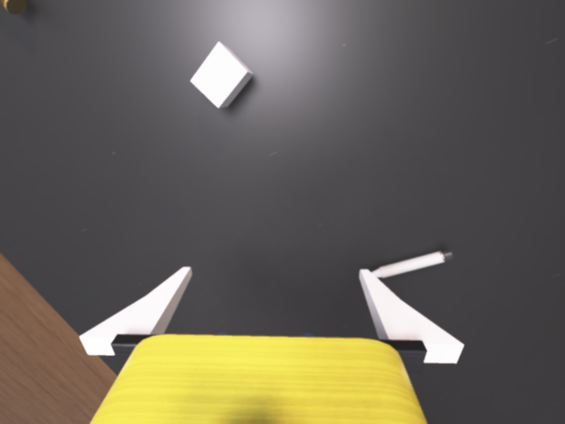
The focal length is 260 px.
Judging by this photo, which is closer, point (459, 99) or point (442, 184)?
point (459, 99)

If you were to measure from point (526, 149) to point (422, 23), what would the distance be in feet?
0.467

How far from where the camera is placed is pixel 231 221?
0.277 m

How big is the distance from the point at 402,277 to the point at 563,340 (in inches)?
8.58

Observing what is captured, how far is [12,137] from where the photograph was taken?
0.255 m

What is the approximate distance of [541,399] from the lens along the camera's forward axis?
35.9cm

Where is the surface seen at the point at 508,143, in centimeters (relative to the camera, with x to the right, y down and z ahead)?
(19.6, -6.0, 23.0)

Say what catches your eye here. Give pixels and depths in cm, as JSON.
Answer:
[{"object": "marker", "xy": [413, 264], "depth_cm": 27.3}, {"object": "block", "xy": [221, 76], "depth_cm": 19.6}]

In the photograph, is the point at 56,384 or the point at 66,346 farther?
the point at 56,384

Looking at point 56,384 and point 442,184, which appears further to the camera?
point 56,384

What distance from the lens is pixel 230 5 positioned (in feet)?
0.664

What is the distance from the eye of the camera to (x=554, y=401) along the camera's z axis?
360 mm

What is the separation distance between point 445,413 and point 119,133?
551 mm

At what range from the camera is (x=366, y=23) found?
0.662ft

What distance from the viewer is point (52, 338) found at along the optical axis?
4.769 ft

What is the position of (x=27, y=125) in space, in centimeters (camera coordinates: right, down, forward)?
(-24.0, -8.2, 24.9)

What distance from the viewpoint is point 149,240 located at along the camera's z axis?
29.4 cm

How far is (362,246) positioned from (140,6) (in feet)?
0.940
